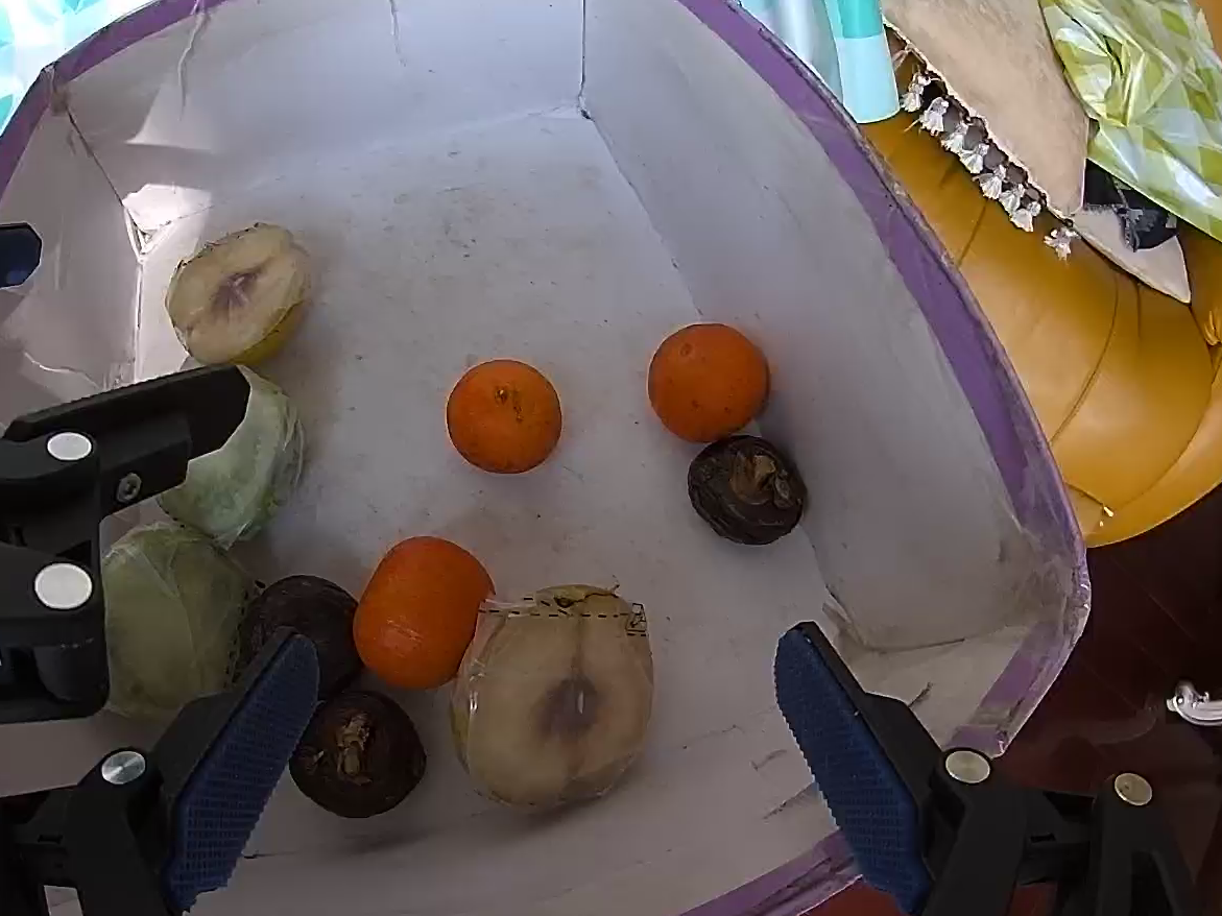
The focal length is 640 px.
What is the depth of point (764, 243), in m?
0.19
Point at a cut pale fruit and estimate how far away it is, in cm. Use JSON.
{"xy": [240, 292], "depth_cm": 21.9}
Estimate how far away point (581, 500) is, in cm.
22.1
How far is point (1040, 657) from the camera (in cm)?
8.7
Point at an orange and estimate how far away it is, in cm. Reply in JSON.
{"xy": [414, 622], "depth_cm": 16.7}
